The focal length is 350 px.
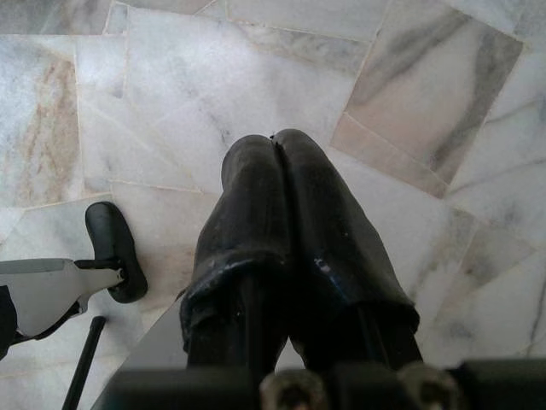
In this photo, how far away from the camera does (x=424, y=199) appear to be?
2.147 ft

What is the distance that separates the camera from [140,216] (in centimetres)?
64.4

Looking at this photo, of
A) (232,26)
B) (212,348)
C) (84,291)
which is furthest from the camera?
(232,26)

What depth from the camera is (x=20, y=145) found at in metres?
0.635

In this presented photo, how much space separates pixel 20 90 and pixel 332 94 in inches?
22.03

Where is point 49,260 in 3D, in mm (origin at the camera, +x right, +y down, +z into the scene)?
(-289, 78, 457)

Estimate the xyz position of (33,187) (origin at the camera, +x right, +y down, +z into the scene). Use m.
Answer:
(-0.434, -0.026, 0.642)

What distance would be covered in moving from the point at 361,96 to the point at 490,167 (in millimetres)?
282

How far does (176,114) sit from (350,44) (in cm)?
33.5

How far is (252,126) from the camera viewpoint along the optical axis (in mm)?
627

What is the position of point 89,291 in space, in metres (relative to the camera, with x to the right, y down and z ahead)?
(-0.268, 0.134, 0.519)

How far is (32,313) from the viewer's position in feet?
1.307

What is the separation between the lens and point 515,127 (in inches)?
25.06

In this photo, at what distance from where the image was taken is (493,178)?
64.9 centimetres

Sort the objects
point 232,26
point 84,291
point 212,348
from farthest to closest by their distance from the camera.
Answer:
1. point 232,26
2. point 84,291
3. point 212,348

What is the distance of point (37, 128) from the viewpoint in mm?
631

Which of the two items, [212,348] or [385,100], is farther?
[385,100]

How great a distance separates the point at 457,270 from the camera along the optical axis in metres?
0.673

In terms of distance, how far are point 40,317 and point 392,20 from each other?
27.64 inches

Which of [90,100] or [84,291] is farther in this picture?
[90,100]

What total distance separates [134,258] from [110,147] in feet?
0.678

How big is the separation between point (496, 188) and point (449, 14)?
0.329 meters
